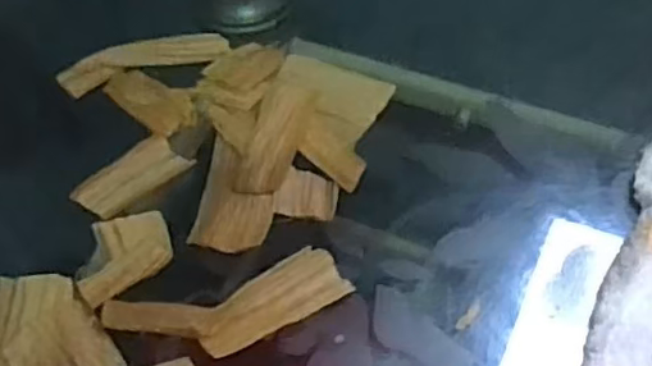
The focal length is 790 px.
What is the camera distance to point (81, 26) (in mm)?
729

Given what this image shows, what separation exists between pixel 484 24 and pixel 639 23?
0.116m

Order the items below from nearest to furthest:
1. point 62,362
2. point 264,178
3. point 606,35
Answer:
1. point 62,362
2. point 264,178
3. point 606,35

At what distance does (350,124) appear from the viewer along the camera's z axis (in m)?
0.441

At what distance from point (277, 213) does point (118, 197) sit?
84 millimetres

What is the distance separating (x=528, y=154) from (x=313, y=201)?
118 mm

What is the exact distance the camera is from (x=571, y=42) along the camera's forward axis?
1.983 feet

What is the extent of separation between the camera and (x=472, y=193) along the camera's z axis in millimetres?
412

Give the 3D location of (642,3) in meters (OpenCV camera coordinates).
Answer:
(0.222, -0.126, 0.554)

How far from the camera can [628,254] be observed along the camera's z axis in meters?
0.377

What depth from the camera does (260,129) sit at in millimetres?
428

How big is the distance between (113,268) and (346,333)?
0.388 ft

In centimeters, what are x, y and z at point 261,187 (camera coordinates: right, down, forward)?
(-3.3, 0.2, 41.3)

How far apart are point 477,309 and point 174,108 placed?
0.660ft

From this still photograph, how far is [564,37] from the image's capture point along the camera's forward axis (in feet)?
1.986

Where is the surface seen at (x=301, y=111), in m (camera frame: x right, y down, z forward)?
(-0.013, -0.039, 0.437)

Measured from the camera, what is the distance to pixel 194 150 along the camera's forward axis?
43.5 cm

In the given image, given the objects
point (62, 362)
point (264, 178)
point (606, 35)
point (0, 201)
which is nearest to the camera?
point (62, 362)

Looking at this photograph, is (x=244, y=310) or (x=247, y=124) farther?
(x=247, y=124)

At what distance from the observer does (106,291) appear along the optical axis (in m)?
0.380

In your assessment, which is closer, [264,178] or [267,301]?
[267,301]

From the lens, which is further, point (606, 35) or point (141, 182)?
point (606, 35)
